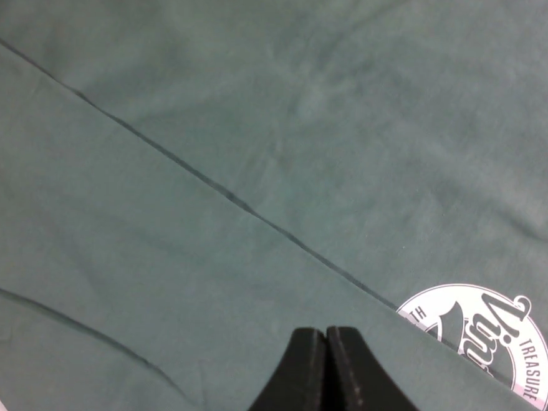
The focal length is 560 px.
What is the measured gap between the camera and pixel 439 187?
0.290m

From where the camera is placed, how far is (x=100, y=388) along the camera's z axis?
0.309 m

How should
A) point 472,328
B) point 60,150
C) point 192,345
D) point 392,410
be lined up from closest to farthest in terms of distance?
point 392,410
point 472,328
point 192,345
point 60,150

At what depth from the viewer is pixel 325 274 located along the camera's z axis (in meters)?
0.295

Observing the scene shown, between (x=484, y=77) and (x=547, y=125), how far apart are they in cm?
4.1

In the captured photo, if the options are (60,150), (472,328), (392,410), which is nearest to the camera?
(392,410)

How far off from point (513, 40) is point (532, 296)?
13.3 cm

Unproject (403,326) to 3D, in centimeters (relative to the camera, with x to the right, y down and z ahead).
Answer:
(6.6, 6.2, 28.3)

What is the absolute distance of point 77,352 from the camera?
1.037 ft

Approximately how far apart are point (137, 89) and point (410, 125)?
0.157m

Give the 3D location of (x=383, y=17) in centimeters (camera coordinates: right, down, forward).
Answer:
(6.0, -10.3, 31.1)

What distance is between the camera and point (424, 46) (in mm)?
303

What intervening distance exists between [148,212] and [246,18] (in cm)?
12.4

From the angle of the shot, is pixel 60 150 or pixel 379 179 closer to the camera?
pixel 379 179

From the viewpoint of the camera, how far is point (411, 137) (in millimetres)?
297

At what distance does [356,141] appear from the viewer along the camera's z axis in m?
0.303

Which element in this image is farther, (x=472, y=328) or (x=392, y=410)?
(x=472, y=328)

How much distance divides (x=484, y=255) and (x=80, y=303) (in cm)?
21.8

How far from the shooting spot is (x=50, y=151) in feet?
1.109

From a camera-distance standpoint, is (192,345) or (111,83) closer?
(192,345)

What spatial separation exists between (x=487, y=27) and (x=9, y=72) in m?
0.279

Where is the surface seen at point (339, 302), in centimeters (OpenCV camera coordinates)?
(3.4, 5.1, 29.1)

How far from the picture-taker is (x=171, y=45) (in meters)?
0.336
